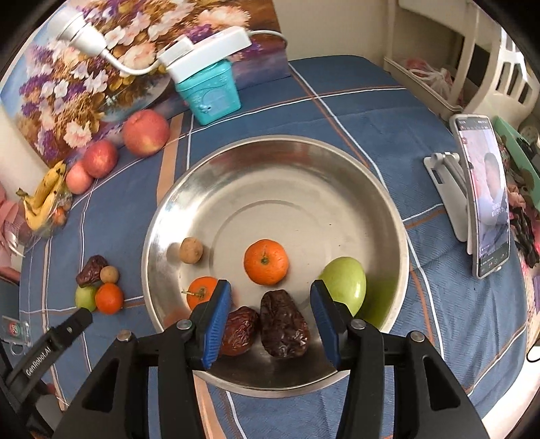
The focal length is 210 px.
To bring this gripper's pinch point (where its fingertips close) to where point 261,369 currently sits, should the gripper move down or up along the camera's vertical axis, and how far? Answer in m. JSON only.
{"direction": "down", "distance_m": 0.072}

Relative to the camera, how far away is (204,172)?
20.3 centimetres

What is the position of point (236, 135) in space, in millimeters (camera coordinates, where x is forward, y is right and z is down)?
(248, -43, -125)

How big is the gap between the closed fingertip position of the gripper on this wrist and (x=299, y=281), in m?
0.05

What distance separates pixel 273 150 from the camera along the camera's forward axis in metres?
0.20

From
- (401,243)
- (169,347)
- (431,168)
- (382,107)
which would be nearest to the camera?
(169,347)

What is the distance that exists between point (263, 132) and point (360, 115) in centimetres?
13.6

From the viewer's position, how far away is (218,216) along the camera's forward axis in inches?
8.26

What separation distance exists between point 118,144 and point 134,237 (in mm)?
250

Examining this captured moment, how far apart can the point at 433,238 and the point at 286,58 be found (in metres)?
0.35

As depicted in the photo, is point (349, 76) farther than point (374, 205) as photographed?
Yes

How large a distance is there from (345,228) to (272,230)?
68 mm

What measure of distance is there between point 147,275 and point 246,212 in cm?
11.6

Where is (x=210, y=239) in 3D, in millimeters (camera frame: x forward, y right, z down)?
(203, -60, 8)

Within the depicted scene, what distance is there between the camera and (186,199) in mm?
204

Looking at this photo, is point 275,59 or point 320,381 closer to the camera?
point 320,381

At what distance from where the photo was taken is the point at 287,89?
27.8 cm

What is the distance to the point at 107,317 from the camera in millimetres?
192

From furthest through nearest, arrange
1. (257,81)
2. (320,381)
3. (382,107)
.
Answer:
1. (257,81)
2. (382,107)
3. (320,381)

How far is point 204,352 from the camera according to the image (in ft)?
0.20

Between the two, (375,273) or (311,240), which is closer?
(375,273)

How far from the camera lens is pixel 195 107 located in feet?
0.80

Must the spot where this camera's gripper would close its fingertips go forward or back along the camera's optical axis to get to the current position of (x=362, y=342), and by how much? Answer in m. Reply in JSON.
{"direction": "back", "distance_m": 0.068}

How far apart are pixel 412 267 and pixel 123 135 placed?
0.41 m

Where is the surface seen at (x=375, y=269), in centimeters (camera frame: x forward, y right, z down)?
(15.3, 8.8, 3.1)

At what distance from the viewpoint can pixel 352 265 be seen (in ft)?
0.46

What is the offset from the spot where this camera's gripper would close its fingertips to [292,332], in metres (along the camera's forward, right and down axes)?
(0.002, 0.015, 0.033)
